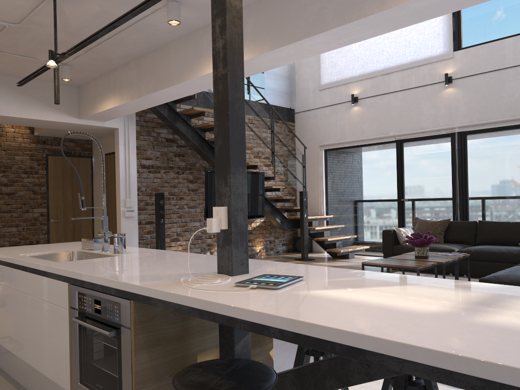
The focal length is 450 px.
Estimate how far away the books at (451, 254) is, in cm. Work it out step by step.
Endpoints: (437, 254), (467, 253)
True size ≈ 35.4 cm
Size in pixels = √((467 − 437)² + (254 − 253)²) = 30 px
Depth = focal length × true size ÷ size in pixels = 450 × 35.4 ÷ 30 = 531.0 cm
